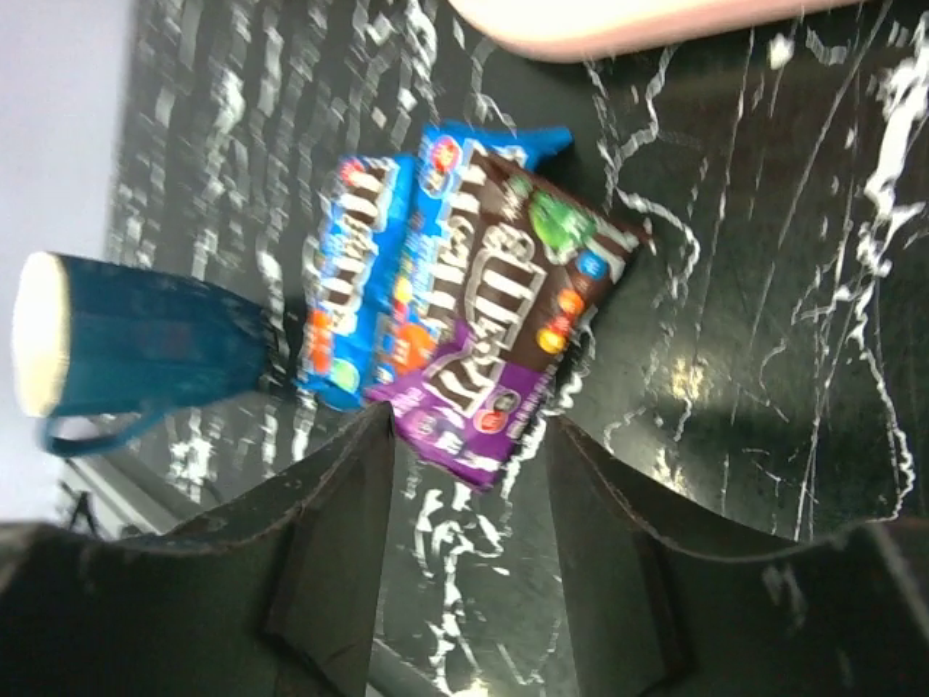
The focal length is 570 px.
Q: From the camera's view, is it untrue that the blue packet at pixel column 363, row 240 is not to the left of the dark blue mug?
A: no
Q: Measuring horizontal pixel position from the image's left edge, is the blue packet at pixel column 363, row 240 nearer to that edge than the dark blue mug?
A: no
